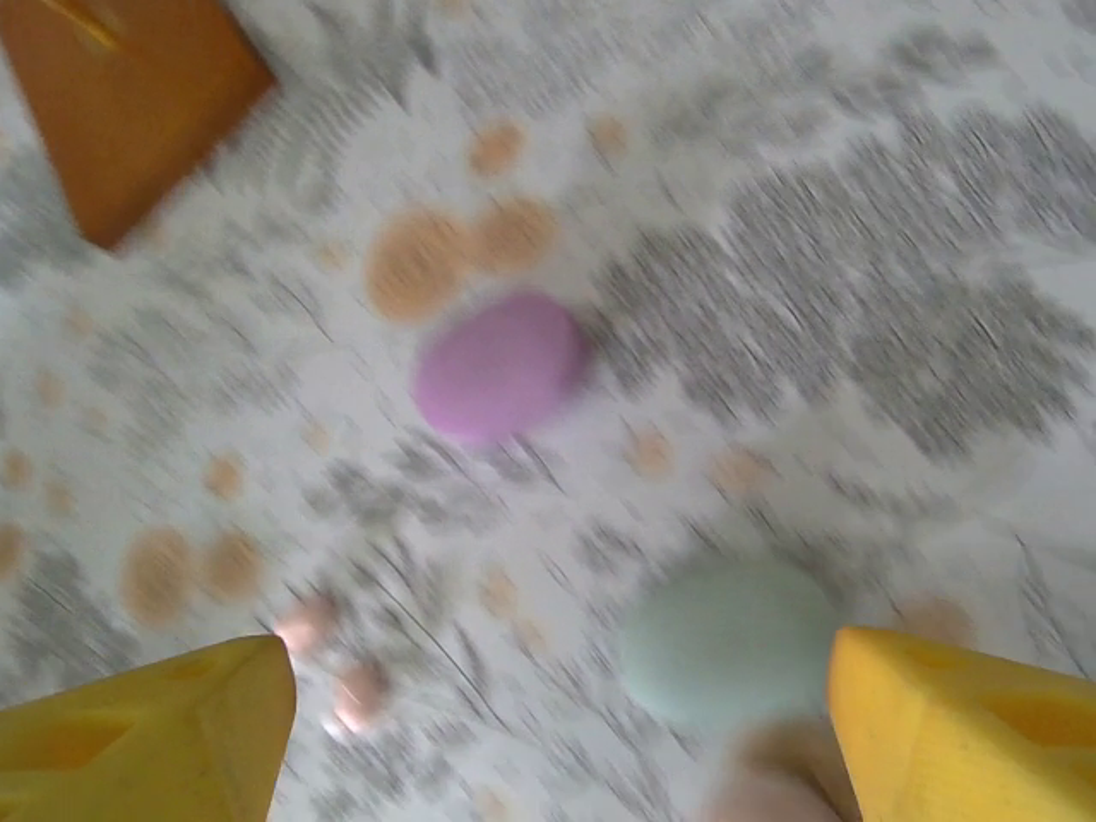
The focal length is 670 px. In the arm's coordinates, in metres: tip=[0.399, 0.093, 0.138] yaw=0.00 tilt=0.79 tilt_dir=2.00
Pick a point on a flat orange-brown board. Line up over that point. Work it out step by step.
Flat orange-brown board: at (131, 86)
Going straight down, the gripper lands at: (694, 627)
Offset right in the image ≈ -0.258 m
Offset up in the image ≈ 0.254 m
Image right, in the arm's axes = (cos(yaw), sin(yaw)) = (cos(0.00), sin(0.00)) = (1.000, 0.000)
Image up, in the arm's axes = (-sin(yaw), cos(yaw)) = (0.000, 1.000)
Move = offset right × image right + offset up × image up = -0.258 × (1.000, 0.000) + 0.254 × (0.000, 1.000) = (-0.258, 0.254) m
Target = tip + move = (0.399, 0.093) + (-0.258, 0.254) = (0.141, 0.347) m
Length of the move = √((-0.258)² + 0.254²) = 0.362 m
Already lined up (within 0.02 m)? 0.362 ≥ 0.02, so no
